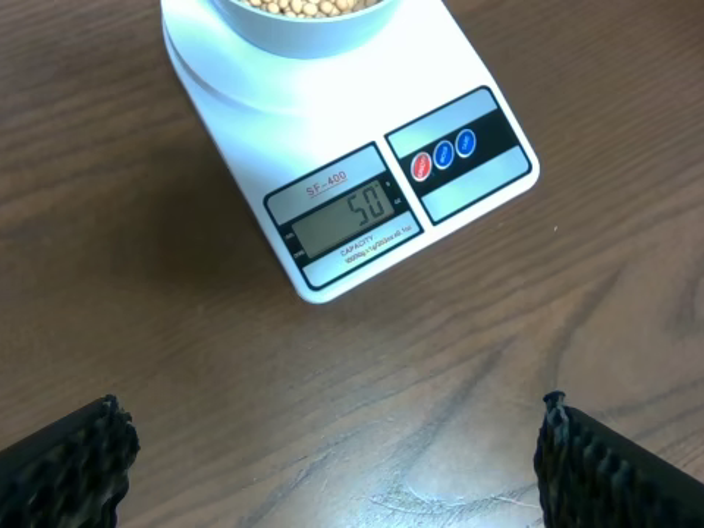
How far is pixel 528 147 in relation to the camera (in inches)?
10.48

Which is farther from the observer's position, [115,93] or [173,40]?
[115,93]

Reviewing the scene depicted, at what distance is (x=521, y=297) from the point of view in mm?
268

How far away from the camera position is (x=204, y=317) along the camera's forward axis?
249 millimetres

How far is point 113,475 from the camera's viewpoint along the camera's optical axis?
0.095 metres

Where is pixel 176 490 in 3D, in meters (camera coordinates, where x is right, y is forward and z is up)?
(-0.087, 0.232, -0.112)

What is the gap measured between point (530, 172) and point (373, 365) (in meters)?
0.137

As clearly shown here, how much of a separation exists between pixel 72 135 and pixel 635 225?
0.327 m

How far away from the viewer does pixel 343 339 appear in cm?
25.4

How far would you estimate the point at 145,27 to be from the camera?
0.276 meters

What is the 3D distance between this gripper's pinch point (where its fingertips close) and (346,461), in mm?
162

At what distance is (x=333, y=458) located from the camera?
242 millimetres

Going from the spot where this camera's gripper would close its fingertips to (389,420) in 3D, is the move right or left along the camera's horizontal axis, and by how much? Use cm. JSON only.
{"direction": "right", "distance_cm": 2.3}

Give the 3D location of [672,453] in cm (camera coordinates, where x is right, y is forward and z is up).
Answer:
(17.3, 26.0, -10.3)

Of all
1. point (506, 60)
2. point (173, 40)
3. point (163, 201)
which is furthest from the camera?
point (506, 60)

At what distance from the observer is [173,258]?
0.830 ft

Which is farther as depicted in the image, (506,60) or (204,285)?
(506,60)

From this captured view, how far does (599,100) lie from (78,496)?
326 mm

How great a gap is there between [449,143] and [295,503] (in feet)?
0.668

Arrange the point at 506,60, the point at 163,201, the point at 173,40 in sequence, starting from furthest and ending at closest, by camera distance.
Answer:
the point at 506,60
the point at 163,201
the point at 173,40

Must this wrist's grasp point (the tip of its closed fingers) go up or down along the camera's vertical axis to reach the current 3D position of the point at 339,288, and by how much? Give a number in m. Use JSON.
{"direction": "up", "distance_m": 0.021}

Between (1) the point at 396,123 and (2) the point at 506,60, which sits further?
(2) the point at 506,60

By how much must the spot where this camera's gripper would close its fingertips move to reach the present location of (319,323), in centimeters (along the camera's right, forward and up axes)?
(-1.4, 15.9, 0.2)

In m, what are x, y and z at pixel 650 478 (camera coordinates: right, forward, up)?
(0.045, 0.072, -0.032)

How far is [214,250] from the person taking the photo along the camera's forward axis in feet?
0.839

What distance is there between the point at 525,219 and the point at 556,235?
20 millimetres
